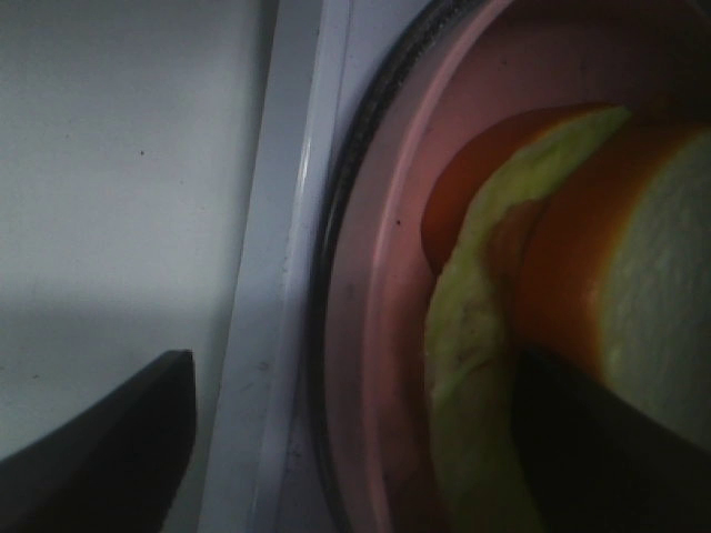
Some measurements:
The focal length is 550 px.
[INFO] the sandwich seen at x=556, y=268 left/right of gripper: Right.
[INFO] end effector tip to the round pink plate seen at x=378, y=334 distance: 0.7 in.
[INFO] forward gap from the fingertips along the gripper's axis to the sandwich seen at x=556, y=268: 0.7 in.
